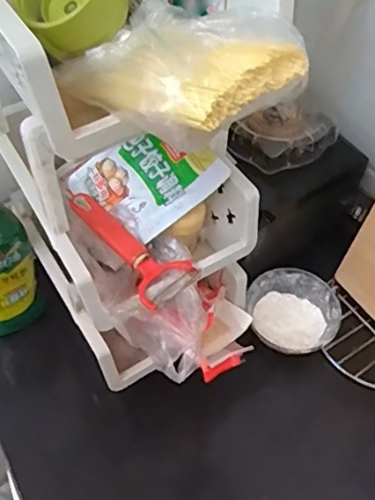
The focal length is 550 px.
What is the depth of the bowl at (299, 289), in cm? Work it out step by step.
Edge pixels: (246, 309), (341, 309)
True span ≈ 12.7 cm
Apparent span = 341 - 246 = 95 px
Distance from the camera = focal length · true span / apparent span = 550 · 12.7 / 95 = 73.5 cm
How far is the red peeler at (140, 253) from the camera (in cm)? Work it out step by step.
Edge pixels: (68, 202), (156, 305)
True span ≈ 14.2 cm
Apparent span = √((156 - 68)² + (305 - 202)²) = 135 px
Distance from the camera = focal length · true span / apparent span = 550 · 14.2 / 135 = 57.9 cm
